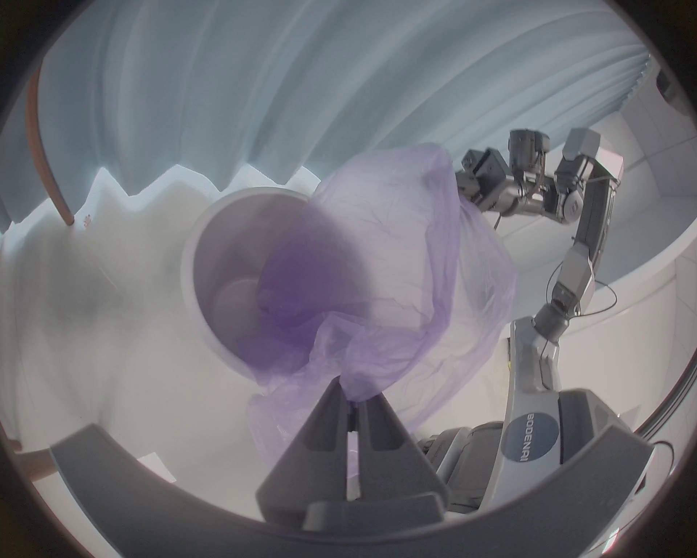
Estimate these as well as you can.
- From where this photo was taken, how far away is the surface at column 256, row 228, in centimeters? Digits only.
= 25.2
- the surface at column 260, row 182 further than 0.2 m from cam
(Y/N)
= Y
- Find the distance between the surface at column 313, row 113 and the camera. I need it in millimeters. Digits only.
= 323
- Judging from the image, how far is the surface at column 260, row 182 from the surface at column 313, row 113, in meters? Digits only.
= 0.260
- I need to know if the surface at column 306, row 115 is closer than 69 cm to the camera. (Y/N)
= Y
